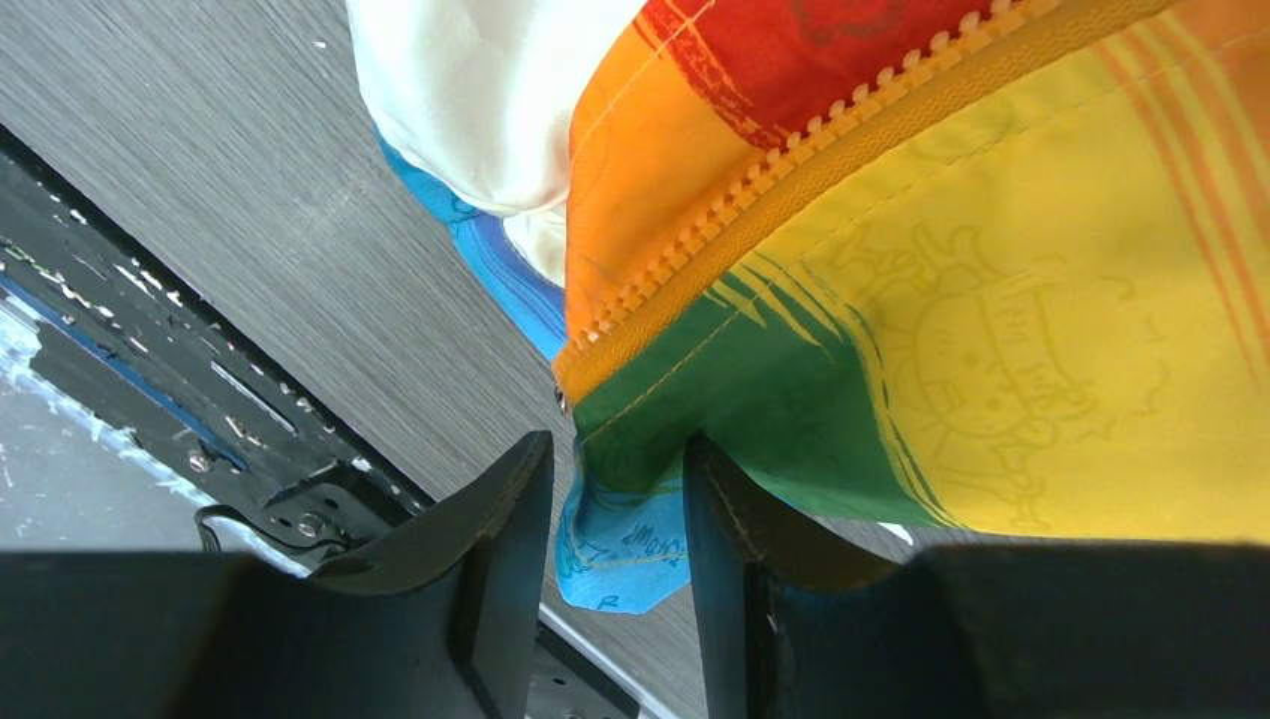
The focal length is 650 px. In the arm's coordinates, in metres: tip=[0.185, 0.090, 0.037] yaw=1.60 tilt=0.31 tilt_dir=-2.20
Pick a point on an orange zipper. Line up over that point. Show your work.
Orange zipper: pixel (1002, 45)
Where the gripper would land: (614, 445)
Error right in the image ≈ 0.052 m
Error up in the image ≈ 0.090 m
Image right, in the arm's axes = (cos(yaw), sin(yaw)) = (cos(1.60), sin(1.60)) = (-0.029, 1.000)
Image up, in the arm's axes = (-sin(yaw), cos(yaw)) = (-1.000, -0.029)
Move = error right * image right + error up * image up = 0.052 * (-0.029, 1.000) + 0.090 * (-1.000, -0.029) = (-0.092, 0.049) m
Goal = tip + move = (0.185, 0.090) + (-0.092, 0.049) = (0.093, 0.139) m
Distance to move = sqrt((-0.092)^2 + 0.049^2) = 0.104 m
Already lined up (within 0.02 m)? 0.104 >= 0.02, so no
